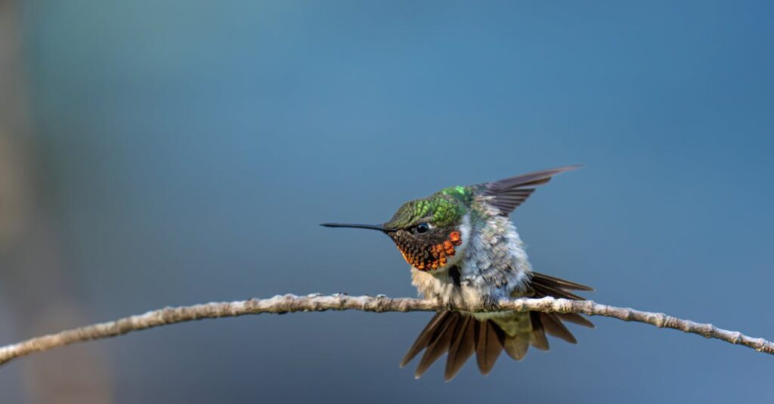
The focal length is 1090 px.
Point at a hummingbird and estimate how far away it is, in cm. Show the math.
Pixel: (477, 272)
Endpoints: (447, 189), (514, 359)
Span in pixels = √((514 − 447)² + (359 − 189)²) = 183 px
Actual span ≈ 4.2 cm
Depth = focal length × actual span / span in pixels = 1090 × 4.2 / 183 = 25.0 cm
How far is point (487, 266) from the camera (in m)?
0.247
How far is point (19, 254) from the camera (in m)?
0.283
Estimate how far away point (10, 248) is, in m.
0.284
